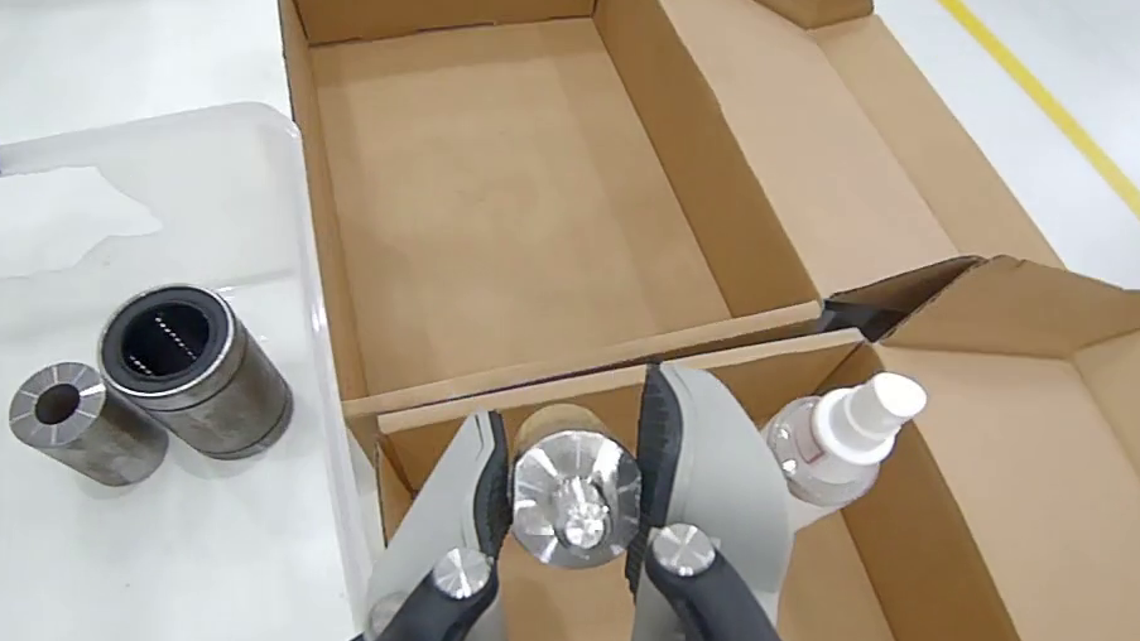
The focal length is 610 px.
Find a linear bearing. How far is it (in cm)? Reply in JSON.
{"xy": [197, 388], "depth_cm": 22.5}
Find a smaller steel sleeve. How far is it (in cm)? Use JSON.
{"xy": [85, 428], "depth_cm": 23.1}
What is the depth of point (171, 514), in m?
0.269
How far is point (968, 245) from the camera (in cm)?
40.9
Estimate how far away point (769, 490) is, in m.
0.098
